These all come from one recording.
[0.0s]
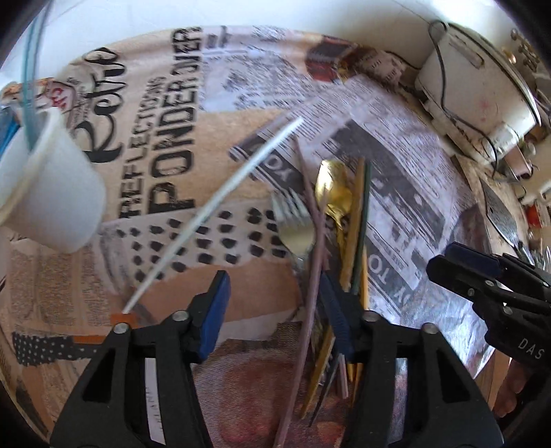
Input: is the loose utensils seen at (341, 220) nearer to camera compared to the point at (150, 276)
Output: No
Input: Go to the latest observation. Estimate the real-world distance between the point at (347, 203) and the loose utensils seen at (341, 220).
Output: 1.5 centimetres
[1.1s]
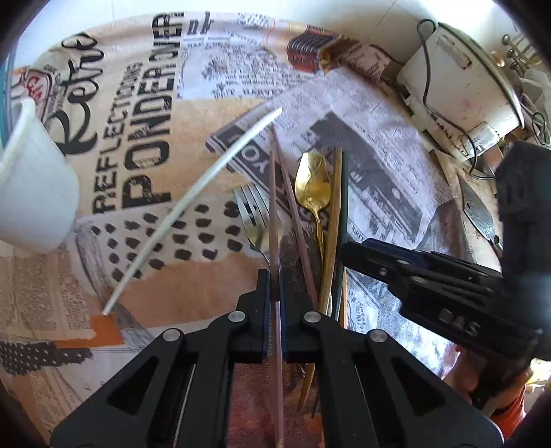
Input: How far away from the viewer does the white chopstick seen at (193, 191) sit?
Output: 14.5 centimetres
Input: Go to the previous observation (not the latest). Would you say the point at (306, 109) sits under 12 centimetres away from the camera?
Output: No
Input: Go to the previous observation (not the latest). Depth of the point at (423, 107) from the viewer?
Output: 28.0 centimetres
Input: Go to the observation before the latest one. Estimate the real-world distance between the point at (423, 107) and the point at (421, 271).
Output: 31.6 centimetres
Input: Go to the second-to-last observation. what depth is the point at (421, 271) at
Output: 16.5 centimetres
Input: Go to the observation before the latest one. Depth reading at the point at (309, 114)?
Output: 21.1 centimetres
